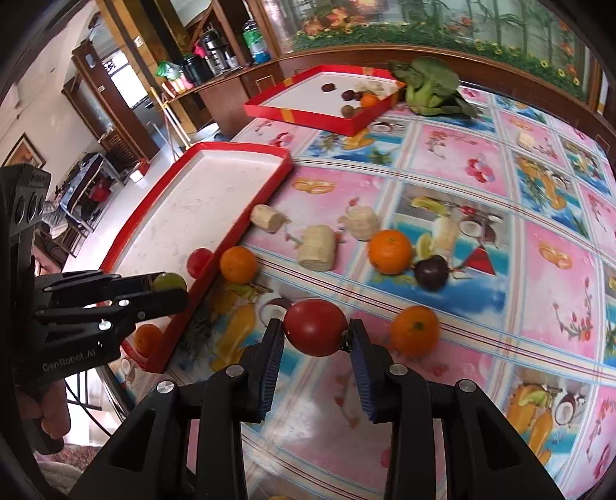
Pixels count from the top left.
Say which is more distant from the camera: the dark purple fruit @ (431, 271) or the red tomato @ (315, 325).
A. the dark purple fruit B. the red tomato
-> A.
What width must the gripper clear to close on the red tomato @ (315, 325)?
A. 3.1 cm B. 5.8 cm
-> A.
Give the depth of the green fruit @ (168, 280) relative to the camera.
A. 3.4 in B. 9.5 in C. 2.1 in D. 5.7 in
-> D.
